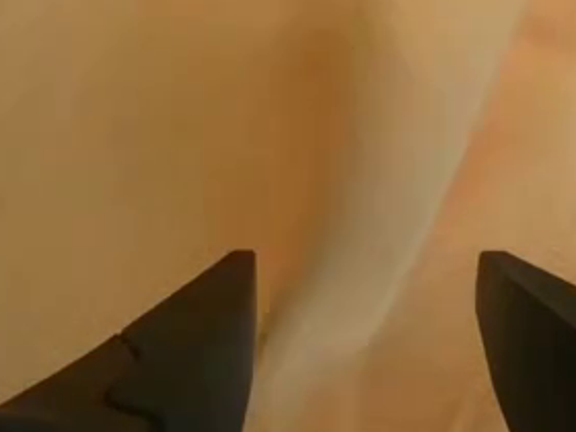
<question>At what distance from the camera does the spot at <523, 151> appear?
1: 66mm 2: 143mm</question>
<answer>2: 143mm</answer>
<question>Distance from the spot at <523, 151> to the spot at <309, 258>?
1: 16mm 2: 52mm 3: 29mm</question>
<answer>2: 52mm</answer>
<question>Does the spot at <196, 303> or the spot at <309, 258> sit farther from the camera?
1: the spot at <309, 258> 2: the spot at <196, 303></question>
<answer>1: the spot at <309, 258></answer>
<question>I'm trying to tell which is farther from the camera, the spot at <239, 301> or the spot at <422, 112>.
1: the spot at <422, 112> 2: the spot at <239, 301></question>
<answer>1: the spot at <422, 112></answer>
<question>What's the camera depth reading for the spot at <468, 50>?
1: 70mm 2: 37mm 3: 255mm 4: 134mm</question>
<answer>4: 134mm</answer>
